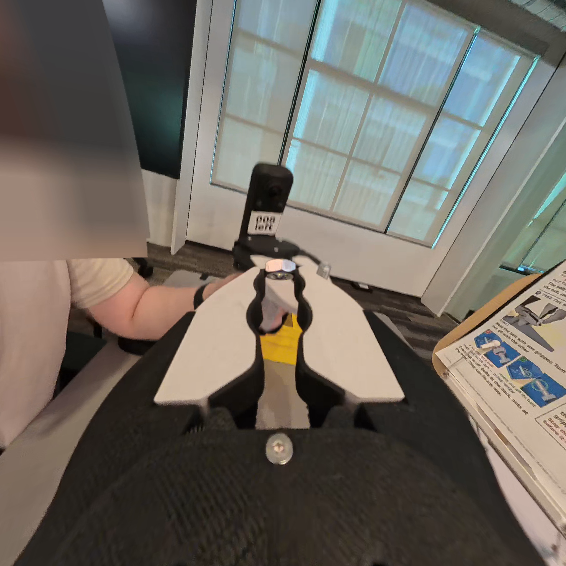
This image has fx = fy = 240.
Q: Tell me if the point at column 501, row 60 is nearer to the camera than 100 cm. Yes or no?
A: No.
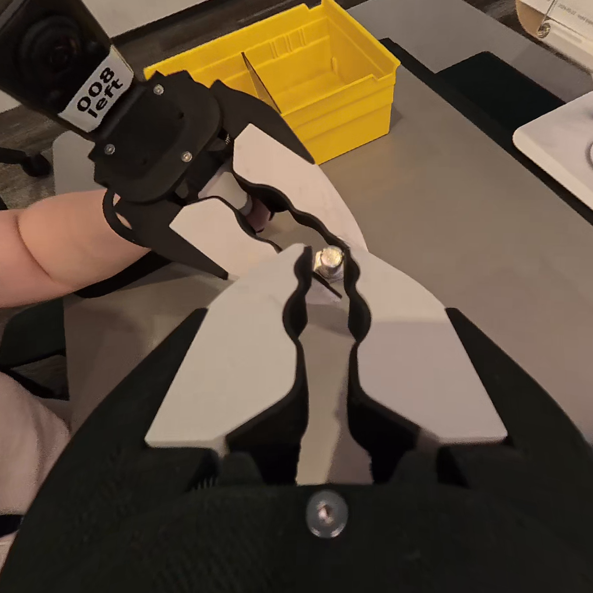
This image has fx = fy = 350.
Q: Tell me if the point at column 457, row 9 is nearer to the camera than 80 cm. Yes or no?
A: Yes.
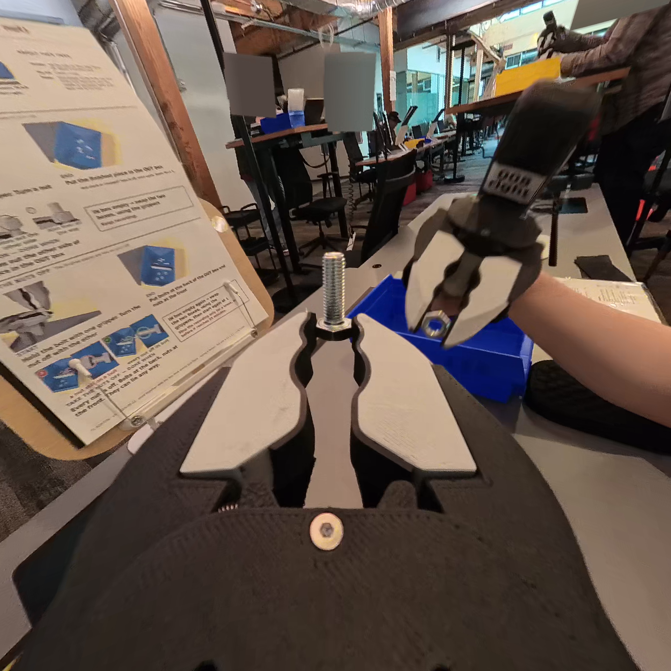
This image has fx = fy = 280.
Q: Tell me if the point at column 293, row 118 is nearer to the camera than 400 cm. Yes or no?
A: Yes.
